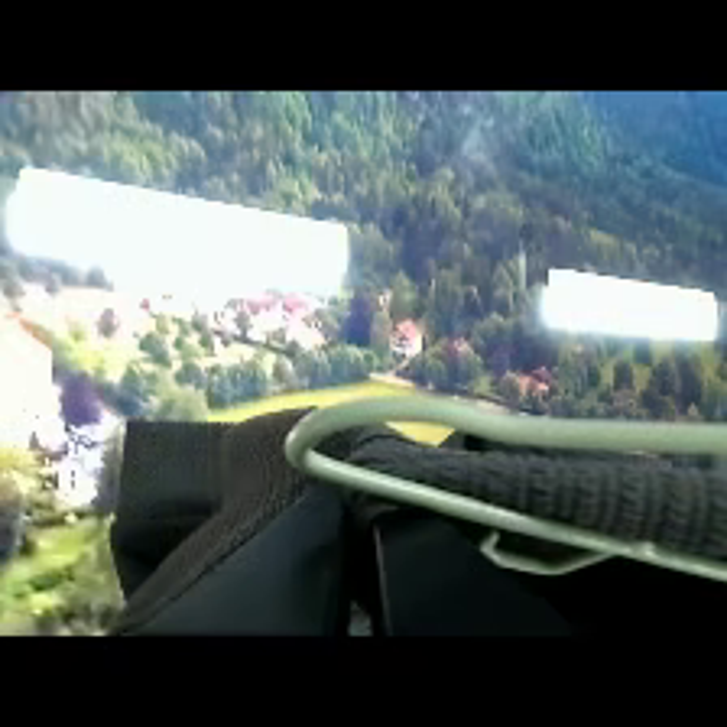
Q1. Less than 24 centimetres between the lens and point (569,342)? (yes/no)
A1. No.

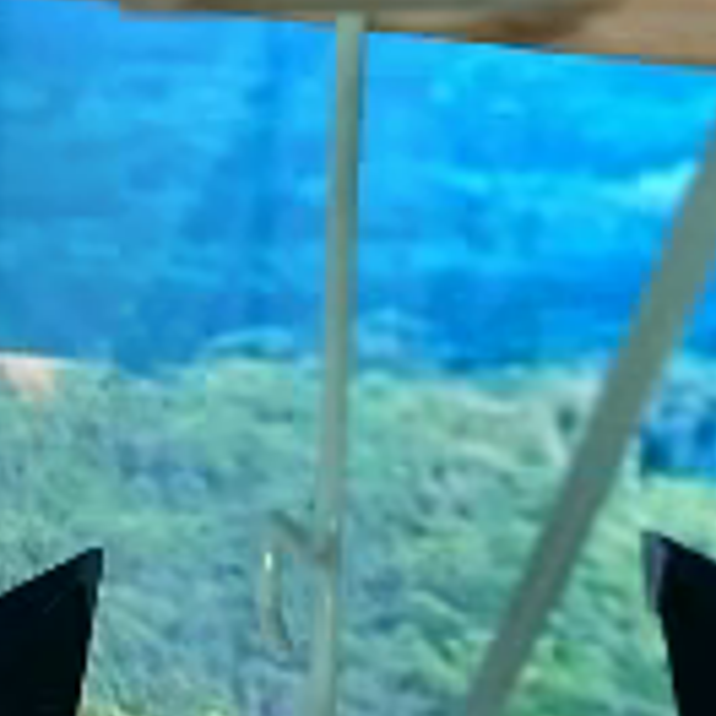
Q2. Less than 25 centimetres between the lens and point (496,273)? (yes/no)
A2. Yes.

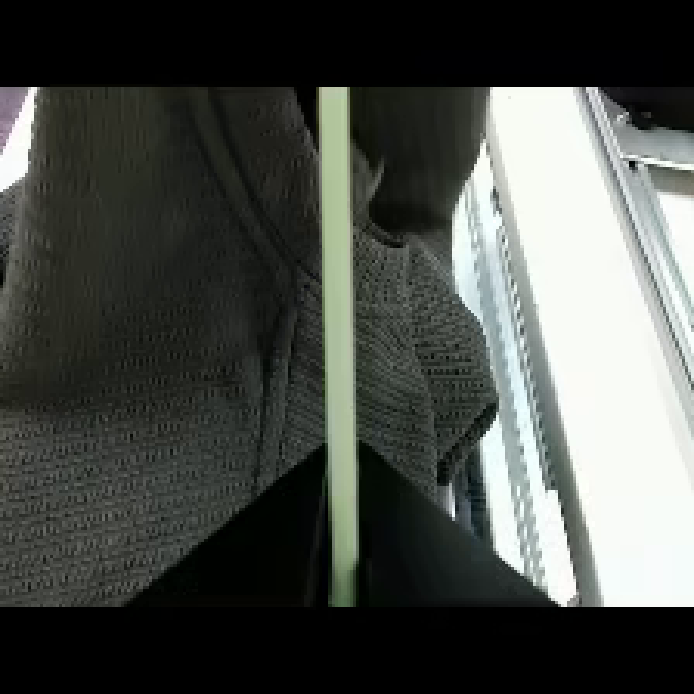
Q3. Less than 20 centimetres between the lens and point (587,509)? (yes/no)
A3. No.

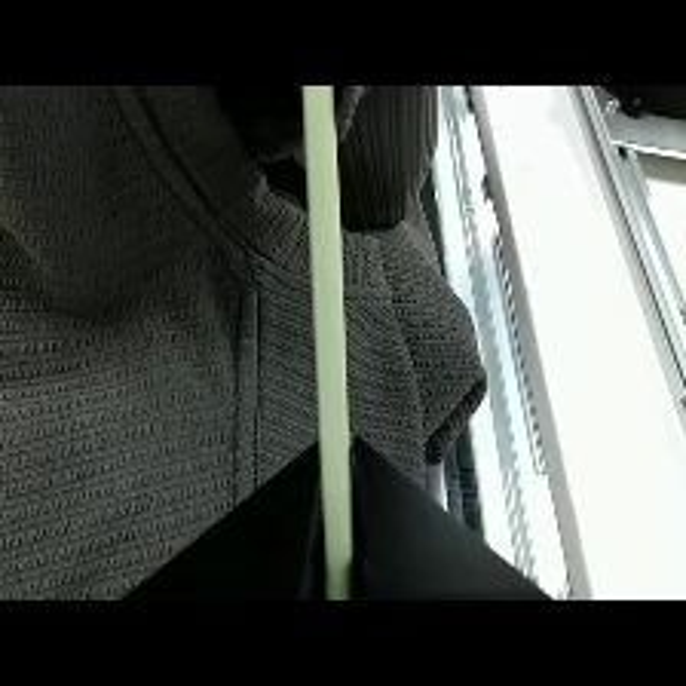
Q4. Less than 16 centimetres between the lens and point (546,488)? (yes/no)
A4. No.

